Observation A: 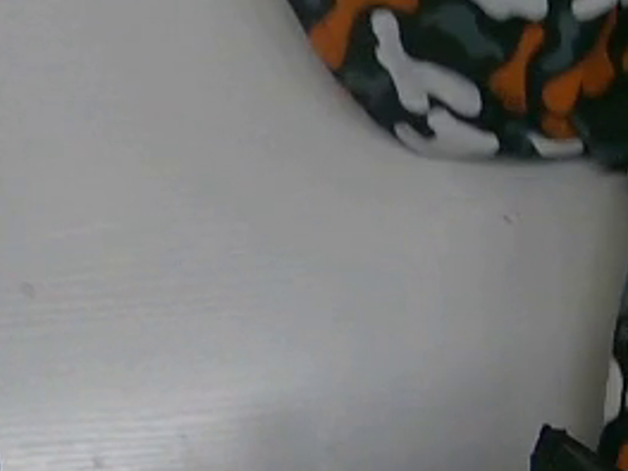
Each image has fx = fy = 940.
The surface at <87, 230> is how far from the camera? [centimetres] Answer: 41.5
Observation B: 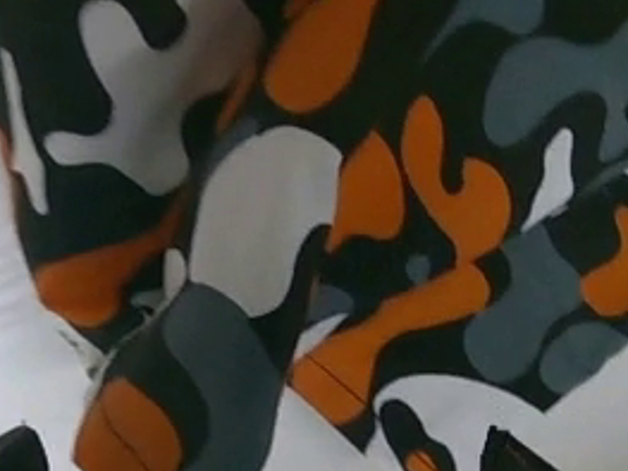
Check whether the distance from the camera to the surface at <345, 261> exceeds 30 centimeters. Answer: No
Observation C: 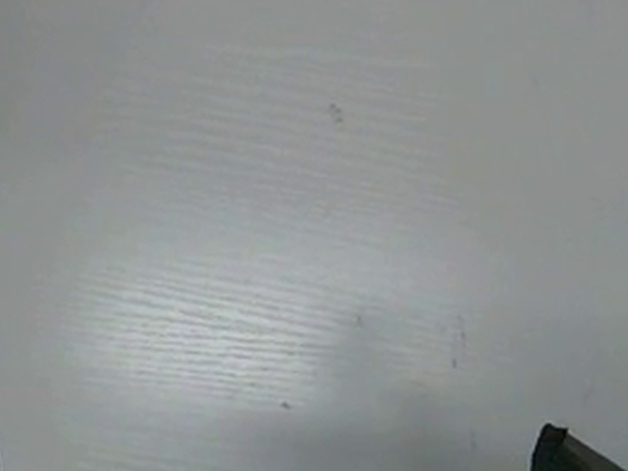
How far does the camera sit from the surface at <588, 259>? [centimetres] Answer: 36.3
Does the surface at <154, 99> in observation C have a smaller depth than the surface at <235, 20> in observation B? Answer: No
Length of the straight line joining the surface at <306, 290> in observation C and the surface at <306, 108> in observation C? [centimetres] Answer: 7.1
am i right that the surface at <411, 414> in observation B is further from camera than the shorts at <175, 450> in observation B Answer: Yes
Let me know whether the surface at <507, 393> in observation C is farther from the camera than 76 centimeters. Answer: No
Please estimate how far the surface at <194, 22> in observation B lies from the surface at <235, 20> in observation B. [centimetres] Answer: 0.8
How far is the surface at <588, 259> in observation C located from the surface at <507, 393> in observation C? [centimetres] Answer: 6.0
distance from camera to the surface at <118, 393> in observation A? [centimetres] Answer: 39.9
